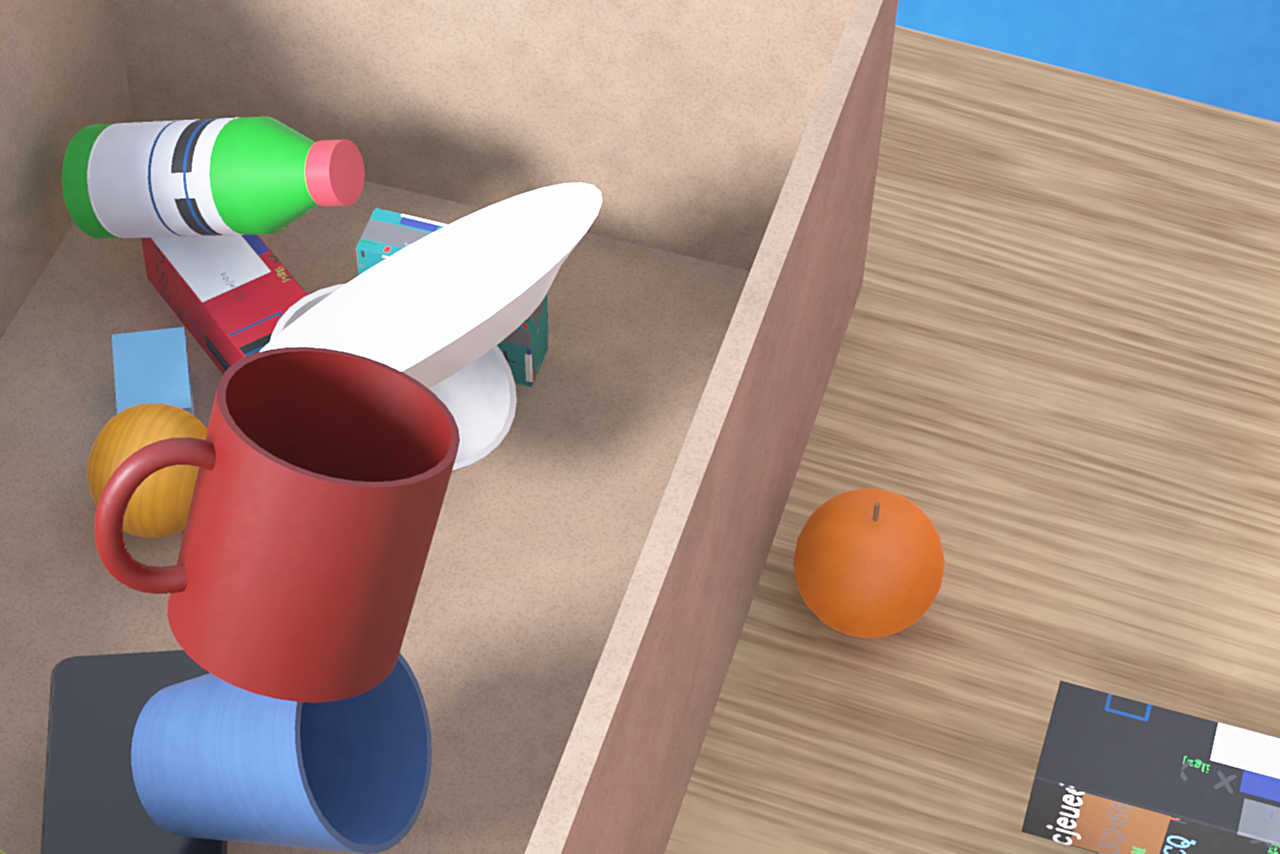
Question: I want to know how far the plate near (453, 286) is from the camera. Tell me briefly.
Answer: Around 1.21 m.

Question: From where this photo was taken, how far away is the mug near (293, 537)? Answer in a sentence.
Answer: Its depth is about 0.95 m.

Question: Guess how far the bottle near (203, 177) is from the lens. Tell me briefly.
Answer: 1.26 m or so.

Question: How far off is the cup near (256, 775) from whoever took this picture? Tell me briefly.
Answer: Around 1.01 m.

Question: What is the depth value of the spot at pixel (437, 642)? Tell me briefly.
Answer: About 1.22 m from the camera.

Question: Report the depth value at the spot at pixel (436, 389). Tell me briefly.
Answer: Roughly 1.26 m from the viewpoint.

